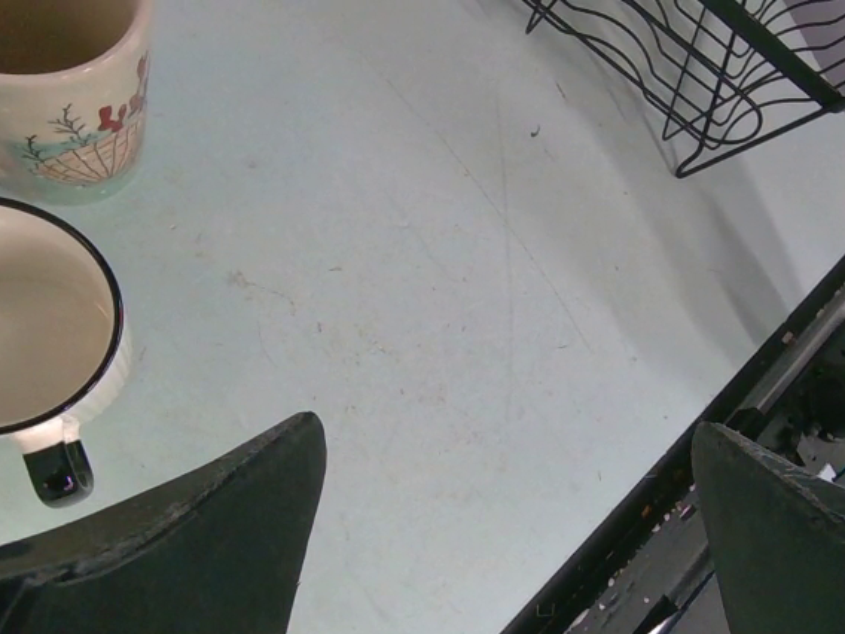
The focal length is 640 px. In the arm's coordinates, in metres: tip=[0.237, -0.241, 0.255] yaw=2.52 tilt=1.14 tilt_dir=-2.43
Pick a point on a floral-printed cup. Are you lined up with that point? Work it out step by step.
Floral-printed cup: at (60, 107)
Where the gripper would land, going straight down: (313, 466)
Error right in the picture ≈ -0.118 m
Error up in the picture ≈ 0.122 m
Picture right, in the arm's axes = (cos(yaw), sin(yaw)) = (cos(2.52), sin(2.52)) = (-0.813, 0.582)
Picture up, in the arm's axes = (-sin(yaw), cos(yaw)) = (-0.582, -0.813)
Move = error right · picture right + error up · picture up = -0.118 · (-0.813, 0.582) + 0.122 · (-0.582, -0.813) = (0.025, -0.168) m
New position = tip + move = (0.237, -0.241) + (0.025, -0.168) = (0.262, -0.409) m
Distance to move = √(0.025² + (-0.168)²) = 0.170 m
Lined up (within 0.02 m)? 0.170 ≥ 0.02, so no
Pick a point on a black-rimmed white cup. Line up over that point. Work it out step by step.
Black-rimmed white cup: at (2, 331)
Where the gripper would land, going straight down: (313, 466)
Error right in the picture ≈ -0.151 m
Error up in the picture ≈ 0.062 m
Picture right, in the arm's axes = (cos(yaw), sin(yaw)) = (cos(2.52), sin(2.52)) = (-0.813, 0.582)
Picture up, in the arm's axes = (-sin(yaw), cos(yaw)) = (-0.582, -0.813)
Move = error right · picture right + error up · picture up = -0.151 · (-0.813, 0.582) + 0.062 · (-0.582, -0.813) = (0.087, -0.138) m
New position = tip + move = (0.237, -0.241) + (0.087, -0.138) = (0.324, -0.379) m
Distance to move = √(0.087² + (-0.138)²) = 0.163 m
Lined up before the move (within 0.02 m)? 0.163 ≥ 0.02, so no
